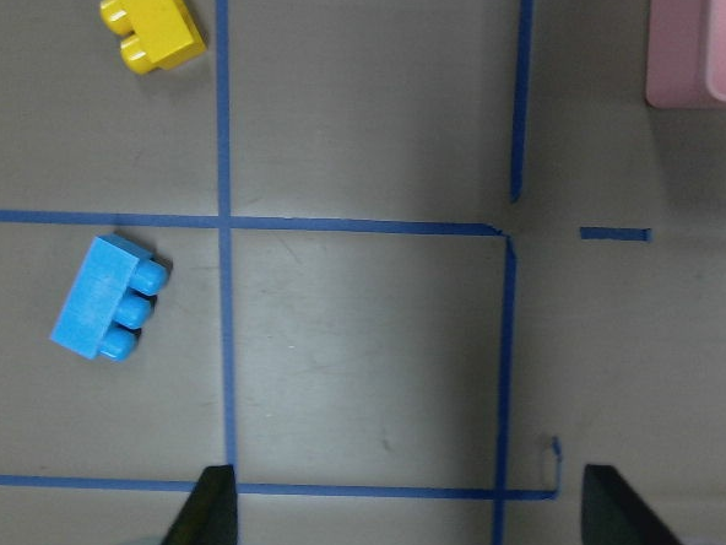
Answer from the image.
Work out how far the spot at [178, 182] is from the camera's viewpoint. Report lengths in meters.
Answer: 0.473 m, roughly.
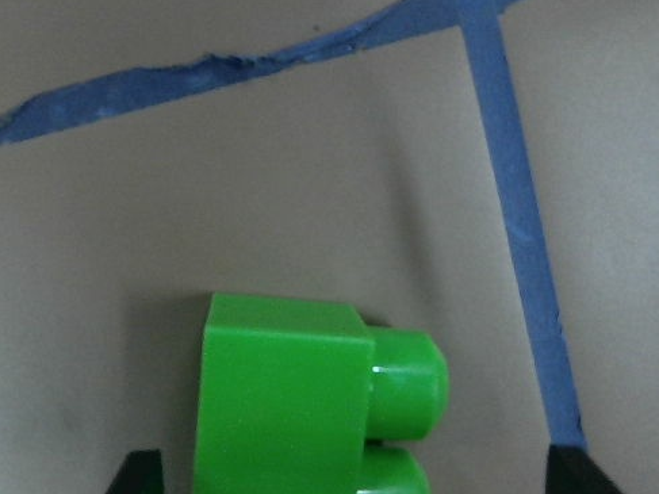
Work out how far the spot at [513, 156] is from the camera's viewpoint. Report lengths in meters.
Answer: 0.169 m, roughly.
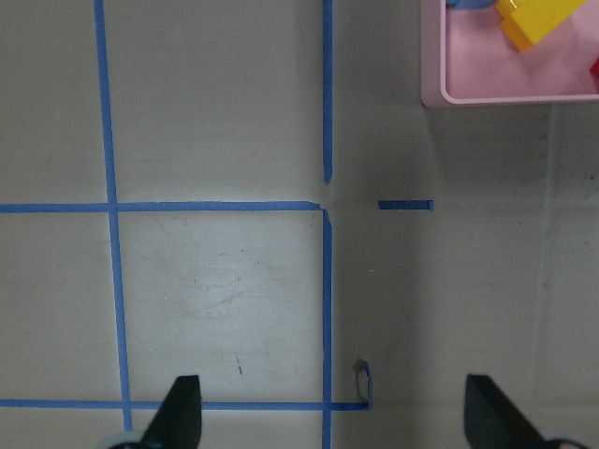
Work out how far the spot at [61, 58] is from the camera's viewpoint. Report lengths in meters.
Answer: 0.465 m, roughly.
